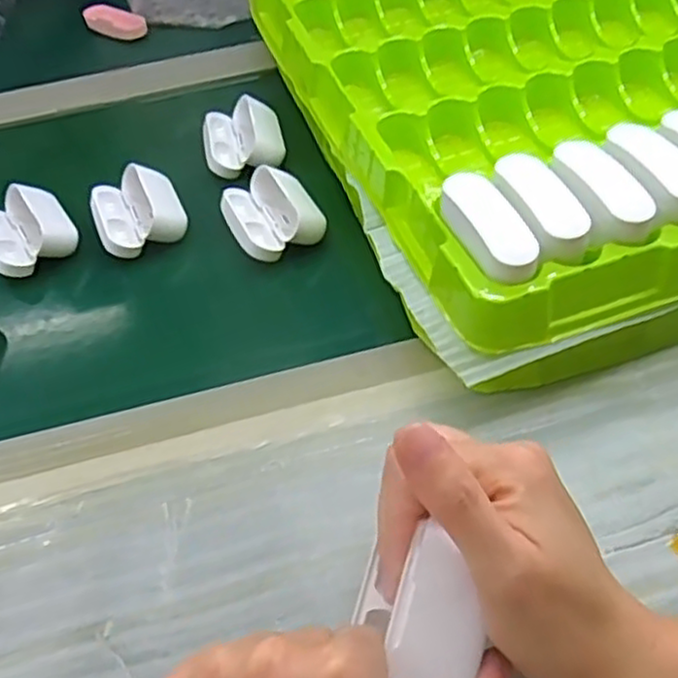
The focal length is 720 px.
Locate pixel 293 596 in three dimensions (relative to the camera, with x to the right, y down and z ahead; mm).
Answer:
(-19, 109, 305)

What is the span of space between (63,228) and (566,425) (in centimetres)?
32.5

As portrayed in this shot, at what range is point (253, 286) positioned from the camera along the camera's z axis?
17.29 inches

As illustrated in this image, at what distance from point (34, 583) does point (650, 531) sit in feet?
0.88

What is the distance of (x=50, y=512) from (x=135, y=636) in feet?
0.25

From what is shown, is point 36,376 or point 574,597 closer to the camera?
point 574,597

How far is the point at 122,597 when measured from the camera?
1.012ft

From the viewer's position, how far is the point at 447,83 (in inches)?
18.27

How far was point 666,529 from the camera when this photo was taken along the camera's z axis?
0.31 meters

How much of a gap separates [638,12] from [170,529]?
450 mm

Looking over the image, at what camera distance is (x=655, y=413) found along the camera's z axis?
0.34 m

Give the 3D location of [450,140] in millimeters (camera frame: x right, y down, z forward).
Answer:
(66, -117, 427)

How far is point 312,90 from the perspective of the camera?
46.6 centimetres

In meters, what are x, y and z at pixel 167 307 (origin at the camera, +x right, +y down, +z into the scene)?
(-0.103, -0.019, 0.434)

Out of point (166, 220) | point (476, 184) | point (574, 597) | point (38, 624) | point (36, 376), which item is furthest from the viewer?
point (166, 220)

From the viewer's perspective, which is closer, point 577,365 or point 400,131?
point 577,365

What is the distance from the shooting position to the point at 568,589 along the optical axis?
0.21 metres

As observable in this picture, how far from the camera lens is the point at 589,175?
0.34m

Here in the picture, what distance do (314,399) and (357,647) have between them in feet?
0.56

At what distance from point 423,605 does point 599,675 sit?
5.5cm

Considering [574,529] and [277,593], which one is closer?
[574,529]

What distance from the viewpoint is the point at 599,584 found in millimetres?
225

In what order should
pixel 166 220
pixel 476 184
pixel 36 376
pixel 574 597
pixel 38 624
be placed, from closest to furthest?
pixel 574 597
pixel 38 624
pixel 476 184
pixel 36 376
pixel 166 220
